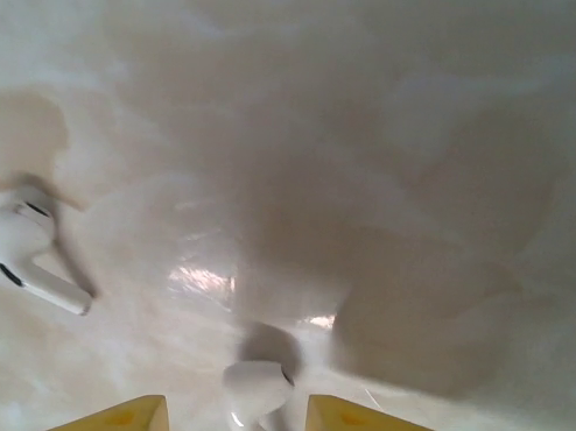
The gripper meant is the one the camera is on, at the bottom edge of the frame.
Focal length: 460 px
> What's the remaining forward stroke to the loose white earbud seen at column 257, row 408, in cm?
Close to 0.7 centimeters.
